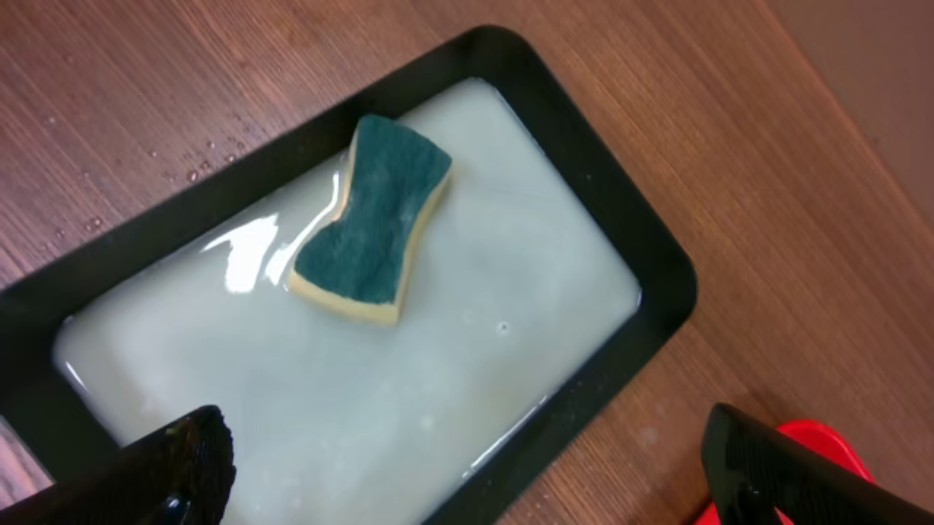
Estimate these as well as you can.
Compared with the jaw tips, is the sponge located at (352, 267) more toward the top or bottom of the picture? The sponge located at (352, 267) is closer to the top edge than the jaw tips.
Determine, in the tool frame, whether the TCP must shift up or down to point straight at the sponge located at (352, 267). Go down.
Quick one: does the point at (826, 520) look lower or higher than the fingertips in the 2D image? In the 2D image, the point at (826, 520) appears lower than the fingertips.
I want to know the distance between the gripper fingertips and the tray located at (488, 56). Looks like 23.0 cm.
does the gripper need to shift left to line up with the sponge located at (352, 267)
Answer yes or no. Yes
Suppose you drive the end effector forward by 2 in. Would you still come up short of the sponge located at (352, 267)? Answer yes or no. Yes
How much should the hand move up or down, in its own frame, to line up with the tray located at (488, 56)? Move 6.0 cm up.
